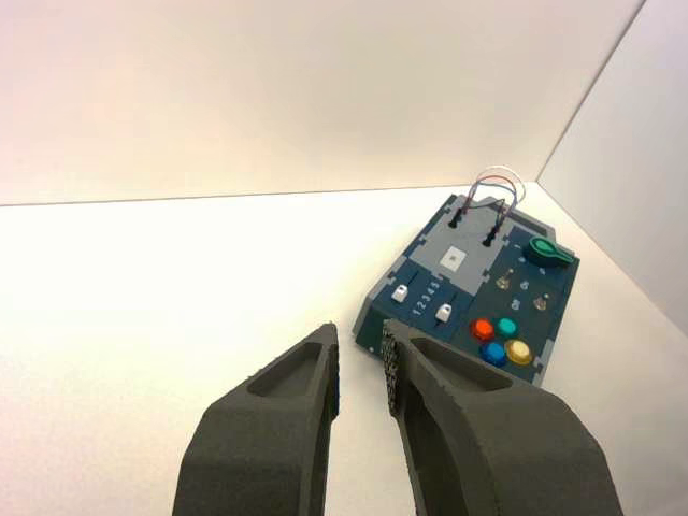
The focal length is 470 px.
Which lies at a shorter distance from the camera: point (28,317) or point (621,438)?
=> Point (28,317).
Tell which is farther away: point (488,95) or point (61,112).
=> Point (488,95).
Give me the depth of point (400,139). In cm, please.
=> 80.9 cm.
